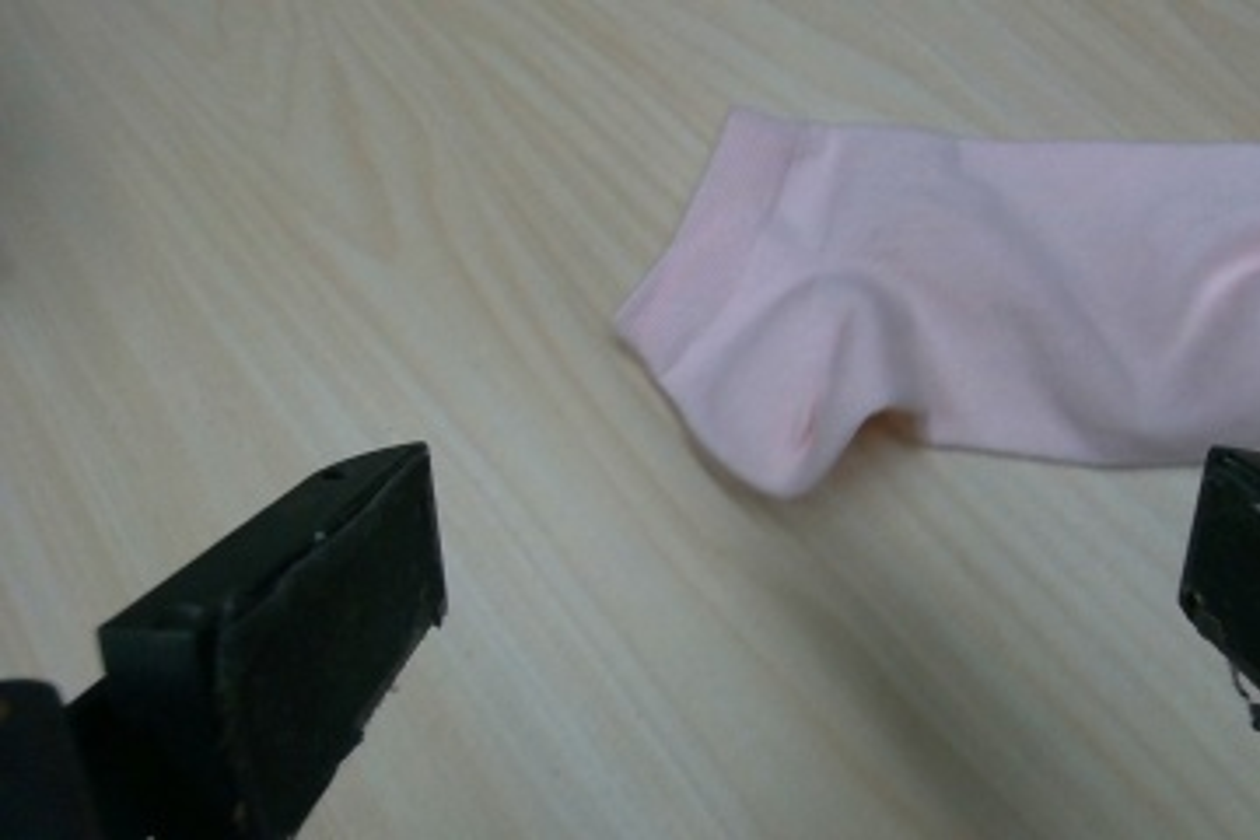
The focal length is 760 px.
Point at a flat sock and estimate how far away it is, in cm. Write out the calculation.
Position in the image: (1065, 295)
Edge pixels: (1042, 459), (1061, 144)
Apparent size = √((1061 - 1042)² + (459 - 144)²) = 316 px
Physical size ≈ 7.5 cm
Depth = focal length × physical size / apparent size = 760 × 7.5 / 316 = 18.0 cm
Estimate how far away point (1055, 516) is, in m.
0.163
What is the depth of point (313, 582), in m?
0.065
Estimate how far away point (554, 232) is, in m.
0.196
